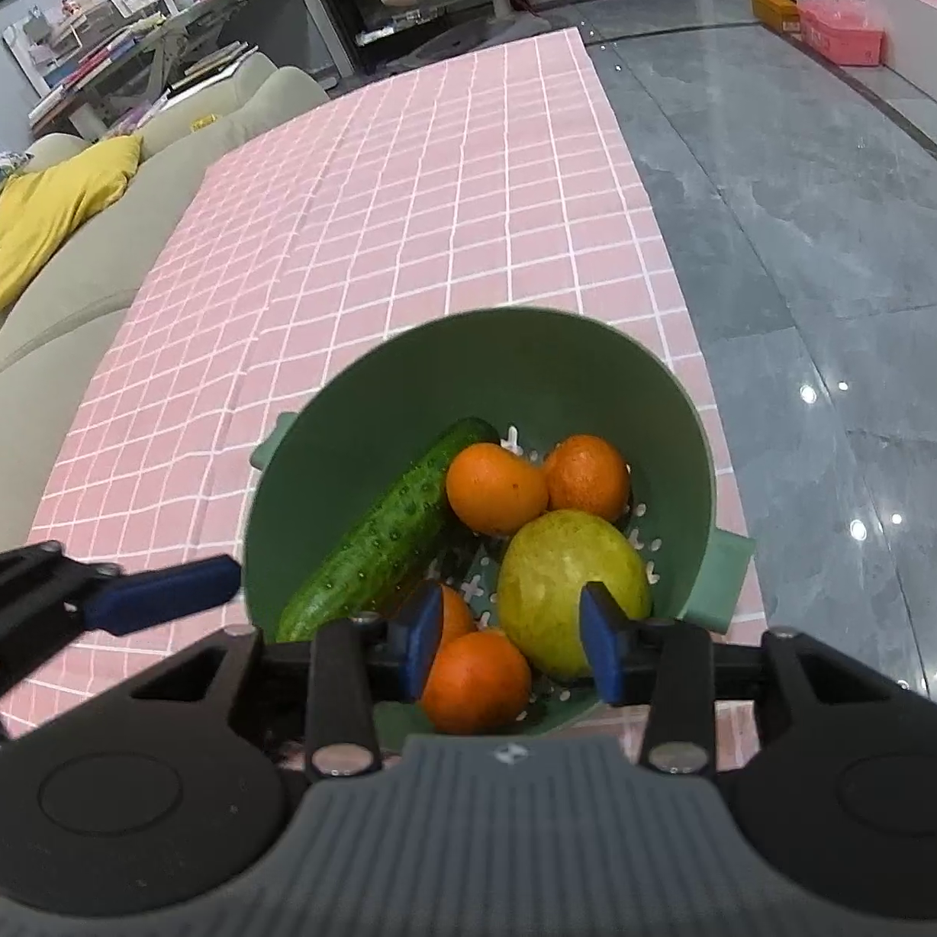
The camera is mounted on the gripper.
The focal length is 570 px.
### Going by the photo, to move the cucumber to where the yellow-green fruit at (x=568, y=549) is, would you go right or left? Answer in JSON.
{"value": "right"}

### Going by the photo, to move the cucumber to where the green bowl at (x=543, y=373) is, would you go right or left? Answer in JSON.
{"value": "right"}

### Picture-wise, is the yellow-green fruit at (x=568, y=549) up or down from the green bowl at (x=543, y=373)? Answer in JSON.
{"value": "down"}

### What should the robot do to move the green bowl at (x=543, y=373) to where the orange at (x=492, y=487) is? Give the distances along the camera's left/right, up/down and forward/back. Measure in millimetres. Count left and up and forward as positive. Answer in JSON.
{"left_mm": 23, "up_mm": -53, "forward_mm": -43}

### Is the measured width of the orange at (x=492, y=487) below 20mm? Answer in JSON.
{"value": false}

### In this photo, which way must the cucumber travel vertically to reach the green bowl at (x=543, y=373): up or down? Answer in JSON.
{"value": "up"}

